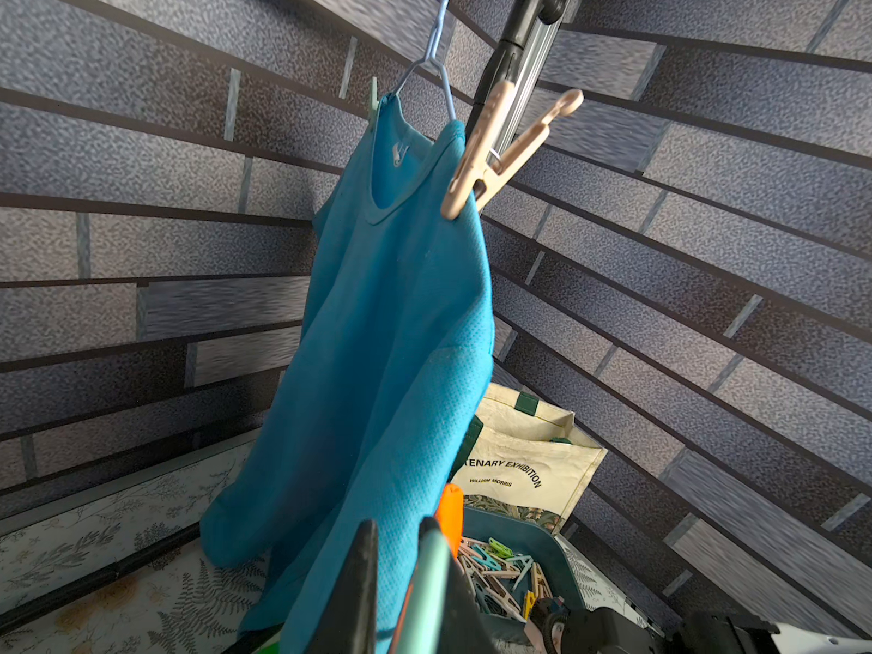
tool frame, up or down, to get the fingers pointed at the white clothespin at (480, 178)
Up.
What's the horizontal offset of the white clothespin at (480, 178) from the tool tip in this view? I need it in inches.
Right by 1.6in.
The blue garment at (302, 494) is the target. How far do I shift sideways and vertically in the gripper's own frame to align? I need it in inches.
Left by 3.7in, down by 9.1in.
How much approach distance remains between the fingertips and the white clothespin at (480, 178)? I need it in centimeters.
12.4cm.
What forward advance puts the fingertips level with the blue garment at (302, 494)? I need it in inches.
8.0in.
